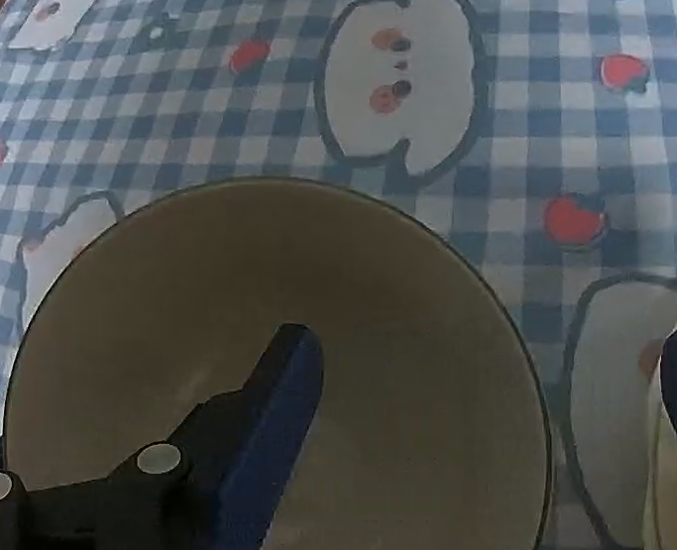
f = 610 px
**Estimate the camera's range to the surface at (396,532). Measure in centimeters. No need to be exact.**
about 15 cm

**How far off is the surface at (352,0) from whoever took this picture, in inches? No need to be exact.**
about 12 in

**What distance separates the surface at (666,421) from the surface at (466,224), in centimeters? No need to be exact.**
about 11 cm

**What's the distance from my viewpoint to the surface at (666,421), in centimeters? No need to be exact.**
about 15 cm

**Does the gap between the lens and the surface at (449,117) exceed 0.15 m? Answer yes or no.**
yes

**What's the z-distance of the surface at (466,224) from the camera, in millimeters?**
about 233 mm

